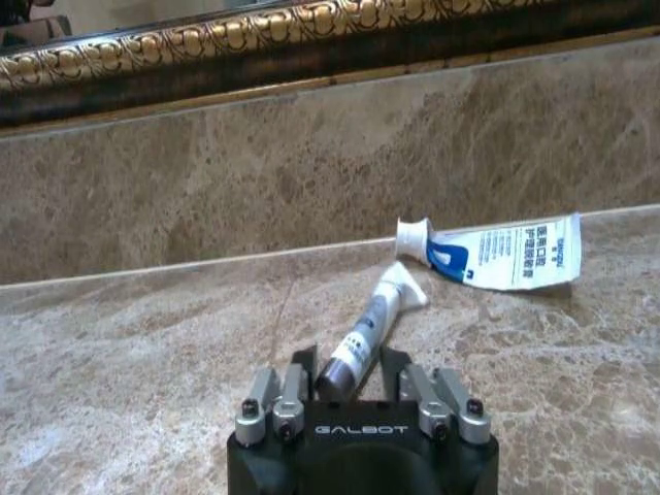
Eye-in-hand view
Q1. Depth to the slim white tube at (371, 326), please. (Unit: inches)
A1. ~9.0 inches.

Q2. Need depth of point (171, 315) from the camera. (Unit: inches)
A2. ~11.9 inches.

Q3. Tell me how far it is between the flat white-and-blue tube at (493, 254) and the slim white tube at (371, 326). (Unit: inches)
A3. ~5.2 inches.

Q4. What distance is there between point (262, 75) and point (171, 315)? (Unit: inches)
A4. ~7.3 inches.

Q5. Is the distance from the camera to point (125, 126) greater than the distance to the flat white-and-blue tube at (493, 254)? (Y/N)
A5. Y.

Q6. How far is point (418, 54) from me, looking through this camera? (Unit: inches)
A6. ~12.1 inches.

Q7. Point (127, 311) — depth? (Unit: inches)
A7. ~12.4 inches.

Q8. Checking: how far is point (262, 75) from my camera right now? (Unit: inches)
A8. ~12.5 inches.

